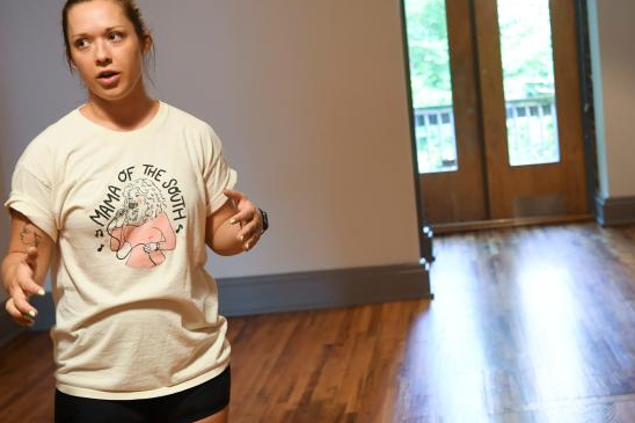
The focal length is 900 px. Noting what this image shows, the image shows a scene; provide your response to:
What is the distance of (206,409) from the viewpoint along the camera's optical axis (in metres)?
1.81

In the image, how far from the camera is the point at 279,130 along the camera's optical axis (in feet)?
17.3

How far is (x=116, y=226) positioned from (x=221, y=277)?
12.4 feet

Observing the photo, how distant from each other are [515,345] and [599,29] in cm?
342

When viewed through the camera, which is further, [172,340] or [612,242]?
[612,242]

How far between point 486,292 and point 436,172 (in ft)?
7.66

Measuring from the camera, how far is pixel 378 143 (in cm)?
524

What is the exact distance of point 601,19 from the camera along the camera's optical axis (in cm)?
671

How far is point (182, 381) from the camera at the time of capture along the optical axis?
5.81 feet

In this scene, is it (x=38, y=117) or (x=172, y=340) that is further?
(x=38, y=117)

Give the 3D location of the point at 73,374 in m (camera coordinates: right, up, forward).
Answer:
(-0.45, -0.30, 1.75)

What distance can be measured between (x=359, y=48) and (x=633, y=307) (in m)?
2.09

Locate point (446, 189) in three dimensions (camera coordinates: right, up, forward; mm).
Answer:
(1088, 185, 7537)

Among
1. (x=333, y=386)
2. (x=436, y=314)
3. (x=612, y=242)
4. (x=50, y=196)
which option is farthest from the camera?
(x=612, y=242)

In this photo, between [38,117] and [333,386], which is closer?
[333,386]

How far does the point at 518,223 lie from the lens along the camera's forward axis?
740cm

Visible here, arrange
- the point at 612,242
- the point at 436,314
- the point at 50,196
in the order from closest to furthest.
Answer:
the point at 50,196 → the point at 436,314 → the point at 612,242

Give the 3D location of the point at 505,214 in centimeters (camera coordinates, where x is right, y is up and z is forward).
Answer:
(159, -3, 750)

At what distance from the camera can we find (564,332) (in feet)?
14.4

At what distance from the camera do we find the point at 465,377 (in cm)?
392

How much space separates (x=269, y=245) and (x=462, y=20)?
9.71 ft

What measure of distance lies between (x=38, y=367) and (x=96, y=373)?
10.8ft

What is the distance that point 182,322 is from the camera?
1767 millimetres
